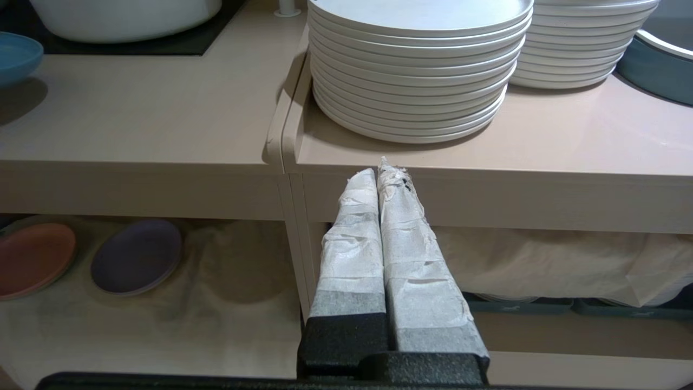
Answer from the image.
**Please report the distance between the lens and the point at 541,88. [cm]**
That's 45.8 cm.

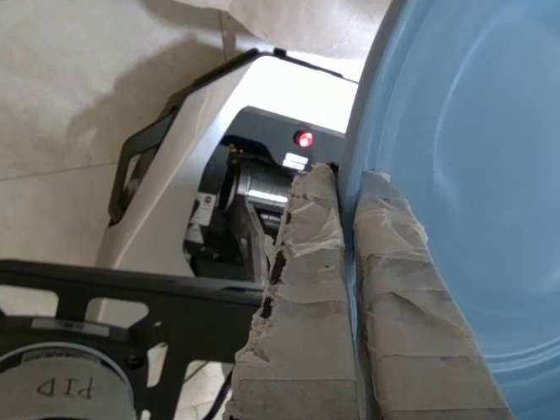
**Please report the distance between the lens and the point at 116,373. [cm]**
That's 30.7 cm.

